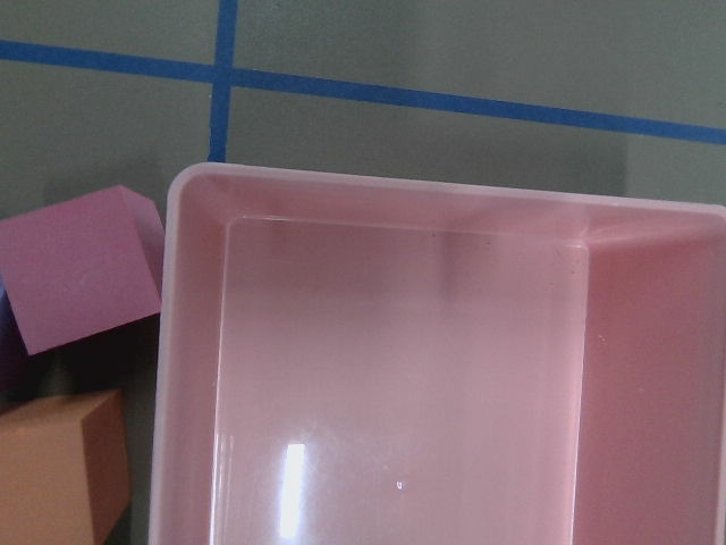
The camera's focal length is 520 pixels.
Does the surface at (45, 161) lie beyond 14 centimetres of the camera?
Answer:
yes
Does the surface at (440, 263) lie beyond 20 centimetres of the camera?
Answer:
yes
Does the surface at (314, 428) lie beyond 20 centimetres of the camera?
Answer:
yes
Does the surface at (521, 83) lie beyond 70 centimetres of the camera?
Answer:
no
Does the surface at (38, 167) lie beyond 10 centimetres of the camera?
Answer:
yes
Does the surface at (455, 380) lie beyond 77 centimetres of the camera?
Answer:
no
